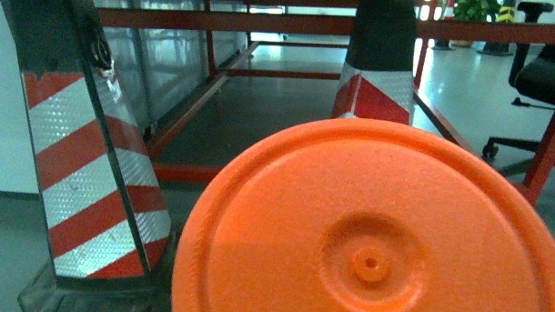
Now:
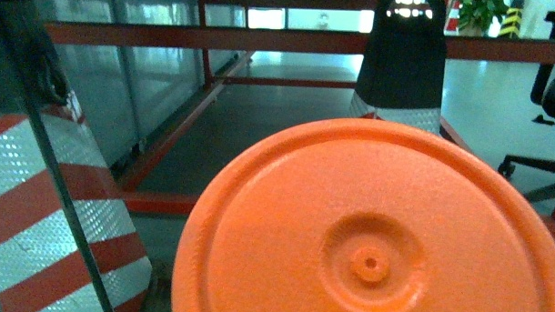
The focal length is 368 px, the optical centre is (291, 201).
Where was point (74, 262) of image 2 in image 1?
[114, 200]
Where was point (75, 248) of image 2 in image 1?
[115, 188]
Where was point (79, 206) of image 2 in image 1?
[119, 153]
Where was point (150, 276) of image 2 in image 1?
[170, 228]
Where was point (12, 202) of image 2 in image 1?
[67, 146]
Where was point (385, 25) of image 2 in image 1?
[369, 4]
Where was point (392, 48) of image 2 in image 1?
[373, 21]
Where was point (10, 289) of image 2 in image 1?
[60, 224]
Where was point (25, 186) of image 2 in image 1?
[77, 133]
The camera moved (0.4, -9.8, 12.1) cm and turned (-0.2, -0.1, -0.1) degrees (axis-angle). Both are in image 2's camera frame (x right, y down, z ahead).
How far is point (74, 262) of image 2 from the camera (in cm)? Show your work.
Same point in image 1: (114, 200)
Lens distortion: small
With the camera's turn undone = (114, 200) rotated by (0.2, 0.1, 0.1) degrees = (115, 198)
Disparity in y = 198 - 262 = -64 px
Pixels from centre = 198 - 201 = -3 px
Depth = (focal length × move down - pixels from centre × move ahead) / disparity = (368 × (-9.8) - (-3) × 12.1) / (-64) = (-3606.4 - (-36.3)) / (-64) = -3570.1 / (-64) = 55.8 cm
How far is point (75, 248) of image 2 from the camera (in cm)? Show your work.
Same point in image 1: (115, 188)
Lens distortion: small
With the camera's turn undone = (115, 188) rotated by (0.2, 0.1, 0.1) degrees = (116, 186)
Disparity in y = 186 - 248 = -62 px
Pixels from centre = 186 - 201 = -15 px
Depth = (focal length × move down - pixels from centre × move ahead) / disparity = (368 × (-9.8) - (-15) × 12.1) / (-62) = (-3606.4 - (-181.5)) / (-62) = -3424.9 / (-62) = 55.2 cm
